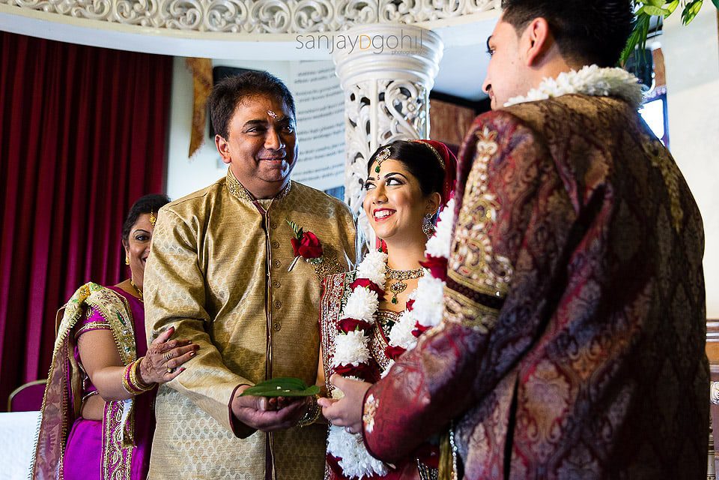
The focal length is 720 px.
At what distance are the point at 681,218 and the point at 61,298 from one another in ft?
17.6

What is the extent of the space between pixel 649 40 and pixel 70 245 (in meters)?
5.15

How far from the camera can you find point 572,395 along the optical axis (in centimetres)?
125

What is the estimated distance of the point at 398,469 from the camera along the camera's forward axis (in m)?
1.98

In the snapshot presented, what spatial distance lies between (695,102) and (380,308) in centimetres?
246

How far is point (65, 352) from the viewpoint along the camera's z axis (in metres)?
2.92

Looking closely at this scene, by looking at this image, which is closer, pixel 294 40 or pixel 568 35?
pixel 568 35

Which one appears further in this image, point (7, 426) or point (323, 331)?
point (7, 426)

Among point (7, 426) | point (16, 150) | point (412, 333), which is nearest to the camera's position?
point (412, 333)

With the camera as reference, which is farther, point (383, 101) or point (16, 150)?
point (16, 150)

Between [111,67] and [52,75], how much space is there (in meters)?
0.49

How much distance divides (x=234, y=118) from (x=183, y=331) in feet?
2.52

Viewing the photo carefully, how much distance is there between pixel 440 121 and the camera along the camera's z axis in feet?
26.1

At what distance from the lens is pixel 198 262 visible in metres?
2.34

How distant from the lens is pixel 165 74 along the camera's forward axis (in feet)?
21.1

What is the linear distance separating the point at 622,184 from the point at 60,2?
13.2ft

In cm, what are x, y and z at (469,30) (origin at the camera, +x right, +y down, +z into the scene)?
(64, -123, 425)

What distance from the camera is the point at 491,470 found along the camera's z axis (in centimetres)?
129

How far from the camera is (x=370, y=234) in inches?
149

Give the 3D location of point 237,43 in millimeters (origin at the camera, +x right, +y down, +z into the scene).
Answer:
(-763, -1228, 4535)

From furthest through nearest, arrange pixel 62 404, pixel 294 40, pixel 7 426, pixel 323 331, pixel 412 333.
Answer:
pixel 294 40 → pixel 7 426 → pixel 62 404 → pixel 323 331 → pixel 412 333

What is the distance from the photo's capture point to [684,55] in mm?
3852

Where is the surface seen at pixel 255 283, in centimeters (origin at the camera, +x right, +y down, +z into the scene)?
(-34, 14, 234)
